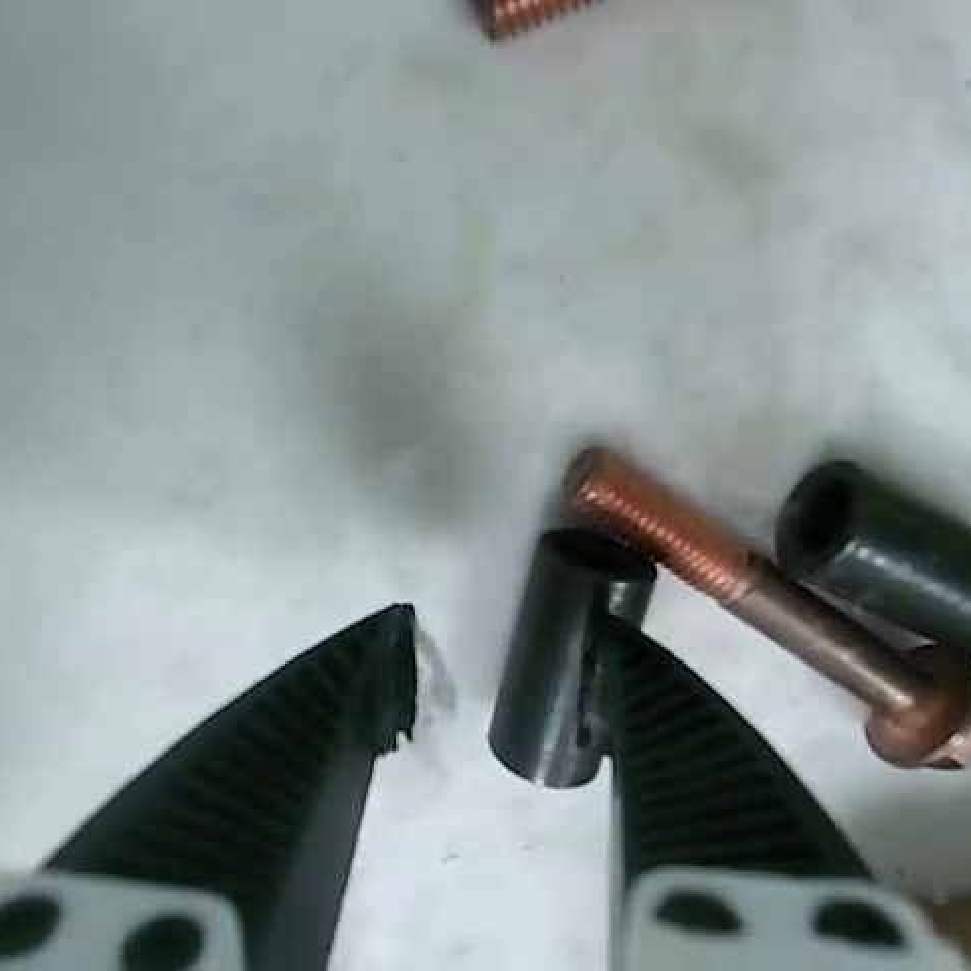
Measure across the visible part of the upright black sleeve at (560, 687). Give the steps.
Real size ≈ 3.8 cm
Endpoints: (534, 781), (603, 535)
Size in pixels = √((603 - 534)² + (781 - 535)²) = 255 px
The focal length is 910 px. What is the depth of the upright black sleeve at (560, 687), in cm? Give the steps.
Distance from the camera = focal length × real size / size in pixels = 910 × 3.8 / 255 = 13.6 cm
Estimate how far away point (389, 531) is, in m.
0.13
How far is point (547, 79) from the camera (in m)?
0.11
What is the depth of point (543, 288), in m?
0.12
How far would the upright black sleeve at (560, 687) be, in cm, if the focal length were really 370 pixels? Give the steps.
Distance from the camera = focal length × real size / size in pixels = 370 × 3.8 / 255 = 5.5 cm
